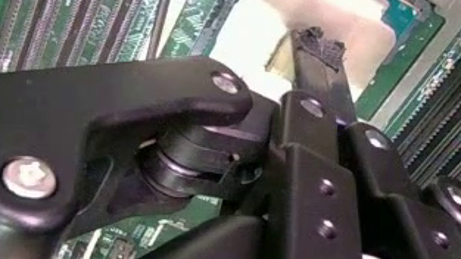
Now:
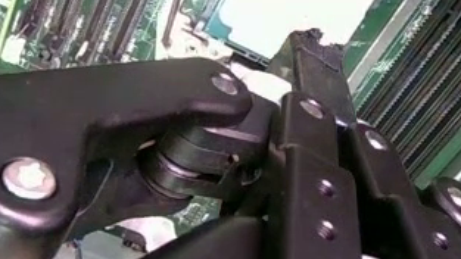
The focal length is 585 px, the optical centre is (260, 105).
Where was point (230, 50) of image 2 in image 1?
hidden
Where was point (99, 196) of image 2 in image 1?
on the gripper
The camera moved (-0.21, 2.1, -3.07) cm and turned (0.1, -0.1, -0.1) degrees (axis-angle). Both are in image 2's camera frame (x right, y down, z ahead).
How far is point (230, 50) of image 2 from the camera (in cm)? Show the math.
Match in image 1: hidden, so can't triangulate
Depth by eye ≈ 20.4 cm
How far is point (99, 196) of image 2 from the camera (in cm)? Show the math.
Match in image 1: it moves with the camera, so can't triangulate
Depth by eye ≈ 10.0 cm
